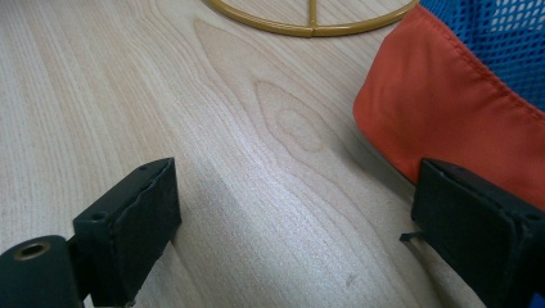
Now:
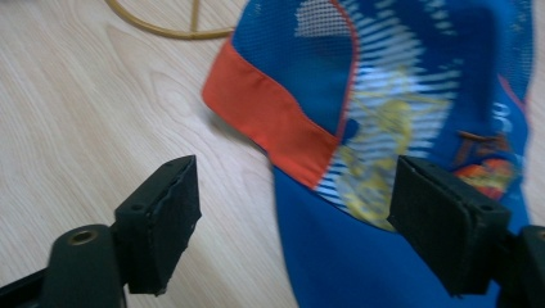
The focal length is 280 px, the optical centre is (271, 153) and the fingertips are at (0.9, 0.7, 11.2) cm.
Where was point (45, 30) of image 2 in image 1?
[117, 25]
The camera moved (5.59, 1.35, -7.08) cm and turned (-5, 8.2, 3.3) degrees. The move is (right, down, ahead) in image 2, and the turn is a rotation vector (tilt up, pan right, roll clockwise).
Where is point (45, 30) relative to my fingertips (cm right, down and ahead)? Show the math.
Same point in image 1: (117, 25)
Lens distortion: small
Corrected for the turn = (117, 25) rotated by (5, -8.2, -3.3) degrees = (41, -9)
Shift in y = -9 − 30 = -39 px
Pixels from centre = -9 − 153 = -162 px
Depth = (focal length × move down − pixels from centre × move ahead) ÷ shift = (280 × 1.35 − (-162) × (-7.08)) ÷ (-39) = (378 − 1146.96) ÷ (-39) = -768.96 ÷ (-39) = 19.7 cm
Right of the camera ≈ -16.1 cm
Down from the camera ≈ -8.8 cm
Offset = (right, down, depth) − fingertips = (-16.1, -8.8, 19.7) − (0.9, 0.7, 11.2) = (-17.0, -9.5, 8.5) cm
Would closing now pinch that exact spot? no
